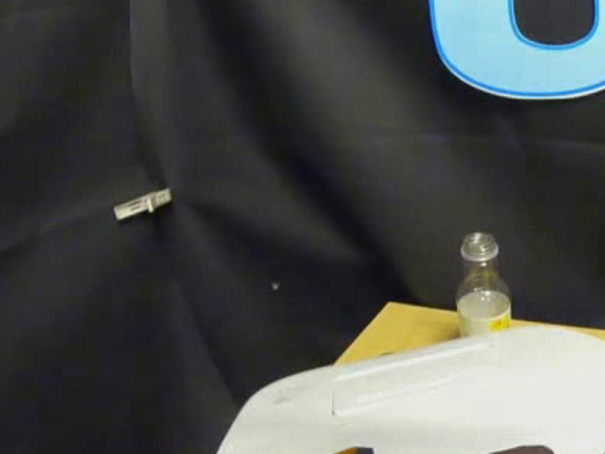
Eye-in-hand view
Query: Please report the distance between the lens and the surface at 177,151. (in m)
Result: 0.861
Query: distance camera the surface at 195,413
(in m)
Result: 0.966
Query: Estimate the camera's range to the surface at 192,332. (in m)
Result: 0.966
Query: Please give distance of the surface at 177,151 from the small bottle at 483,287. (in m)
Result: 0.608
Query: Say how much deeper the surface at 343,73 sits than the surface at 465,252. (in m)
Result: 0.171
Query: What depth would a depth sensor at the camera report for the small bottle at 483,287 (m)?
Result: 0.487
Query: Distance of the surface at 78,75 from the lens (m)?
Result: 0.737
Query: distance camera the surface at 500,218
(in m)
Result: 0.623
